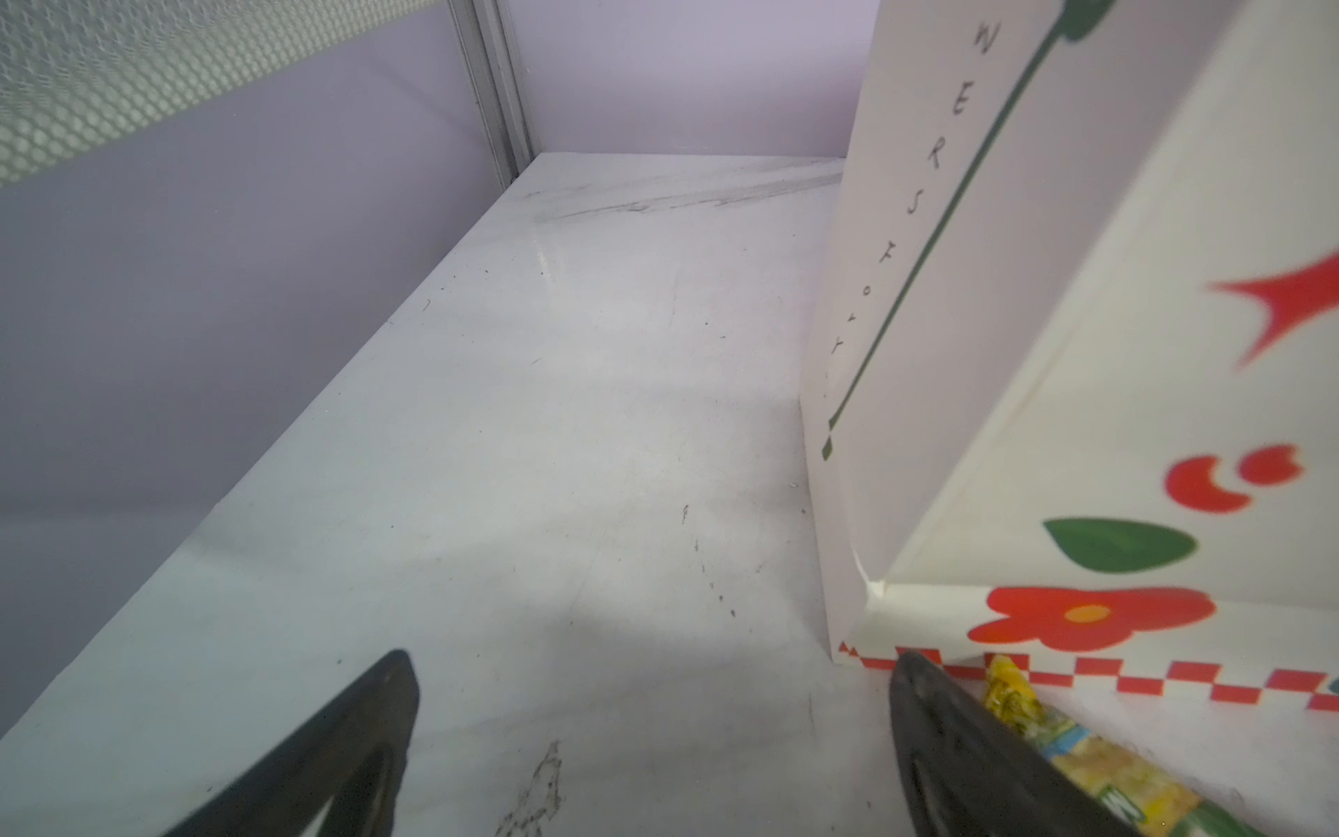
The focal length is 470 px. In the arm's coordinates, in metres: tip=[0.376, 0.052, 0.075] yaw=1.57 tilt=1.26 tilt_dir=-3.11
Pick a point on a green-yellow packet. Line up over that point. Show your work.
Green-yellow packet: pixel (1088, 768)
Where the gripper would land: (673, 756)
Offset right in the image ≈ 0.099 m
Offset up in the image ≈ -0.009 m
Image right, in the arm's axes = (cos(yaw), sin(yaw)) = (cos(1.57), sin(1.57)) = (0.001, 1.000)
Image up, in the arm's axes = (-sin(yaw), cos(yaw)) = (-1.000, 0.001)
Move = offset right × image right + offset up × image up = 0.099 × (0.001, 1.000) + (-0.009) × (-1.000, 0.001) = (0.009, 0.099) m
Goal = tip + move = (0.376, 0.052) + (0.009, 0.099) = (0.385, 0.151) m
Length of the move = √(0.009² + 0.099²) = 0.099 m
Lined up before the move (within 0.02 m)? 0.099 ≥ 0.02, so no
